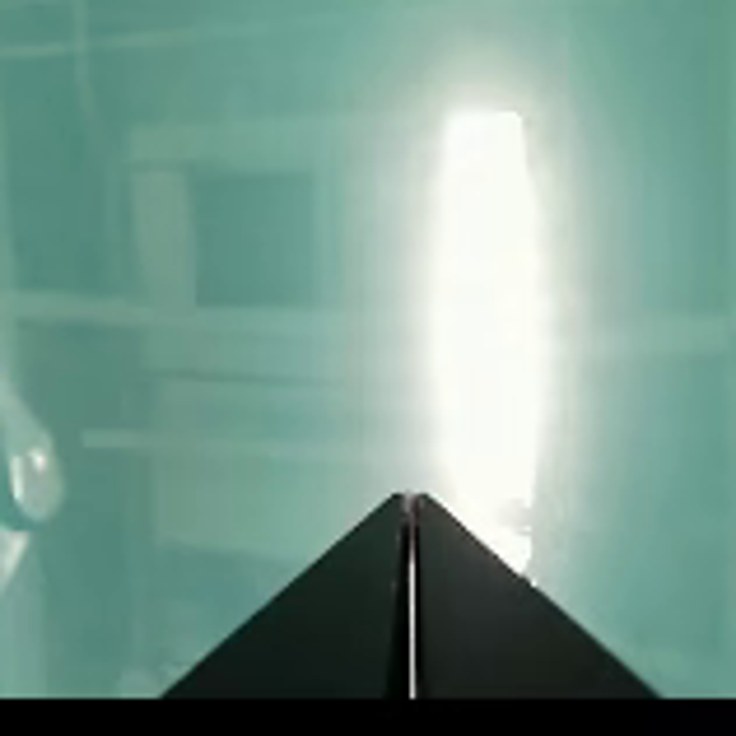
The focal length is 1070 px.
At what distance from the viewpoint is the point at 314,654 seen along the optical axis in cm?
11.3

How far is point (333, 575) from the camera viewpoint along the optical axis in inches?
5.32

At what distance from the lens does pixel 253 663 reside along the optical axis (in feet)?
0.362

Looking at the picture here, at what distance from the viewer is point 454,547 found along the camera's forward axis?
146 millimetres

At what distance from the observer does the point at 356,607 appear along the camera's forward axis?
12.5 cm

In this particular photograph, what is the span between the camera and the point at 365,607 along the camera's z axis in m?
0.125

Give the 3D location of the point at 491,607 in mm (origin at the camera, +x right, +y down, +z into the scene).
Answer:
(15, 28, 126)

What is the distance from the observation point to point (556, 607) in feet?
0.418

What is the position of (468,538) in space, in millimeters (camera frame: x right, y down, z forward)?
(14, 24, 150)

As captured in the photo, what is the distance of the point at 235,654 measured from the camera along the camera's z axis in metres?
0.114

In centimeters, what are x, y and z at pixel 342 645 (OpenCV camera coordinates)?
(-0.3, 3.0, 11.5)

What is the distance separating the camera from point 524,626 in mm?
121
